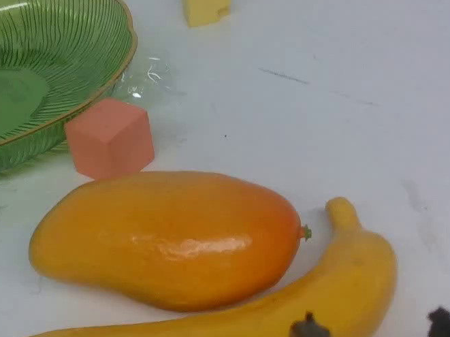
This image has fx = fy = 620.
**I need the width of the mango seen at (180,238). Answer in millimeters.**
About 66 mm, judging by the image.

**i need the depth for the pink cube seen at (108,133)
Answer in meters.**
It's about 0.347 m away.

